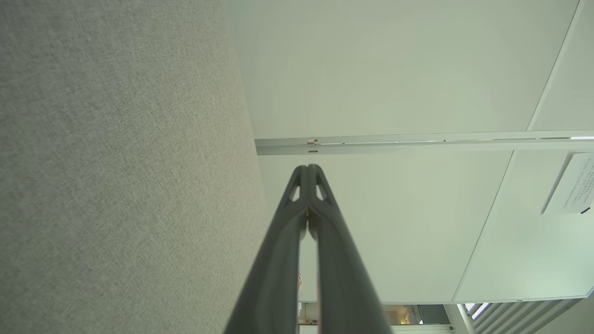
Prompt: how far away is the surface at 483,164 from the camera in this shot
Answer in metres. Answer in a sentence.
Response: The surface at 483,164 appears at a camera distance of 0.837 metres.

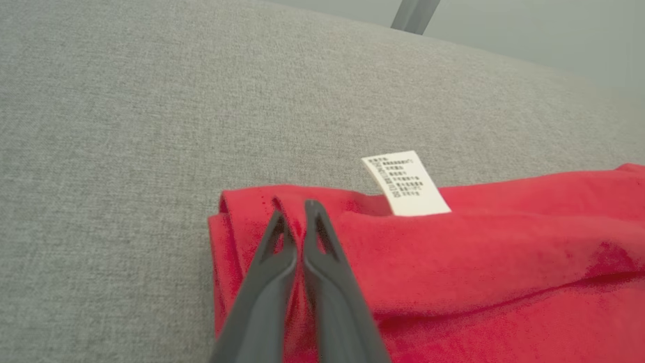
Prompt: how far away is the surface at 330,110 from the camera in this shot
Answer in metres. Answer in a sentence.
Response: The surface at 330,110 appears at a camera distance of 0.214 metres.

